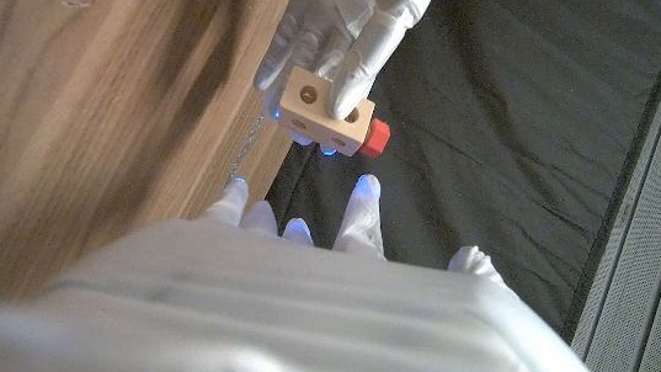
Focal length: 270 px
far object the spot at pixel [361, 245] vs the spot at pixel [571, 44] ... The spot at pixel [571, 44]
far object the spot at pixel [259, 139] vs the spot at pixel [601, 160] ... The spot at pixel [601, 160]
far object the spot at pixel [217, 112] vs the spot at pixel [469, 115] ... The spot at pixel [469, 115]
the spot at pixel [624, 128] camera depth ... 74.3 centimeters
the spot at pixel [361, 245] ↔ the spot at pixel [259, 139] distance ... 37.0 centimeters
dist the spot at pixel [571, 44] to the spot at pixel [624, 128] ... 25.1 centimeters
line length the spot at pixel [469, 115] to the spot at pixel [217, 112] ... 65.6 centimeters
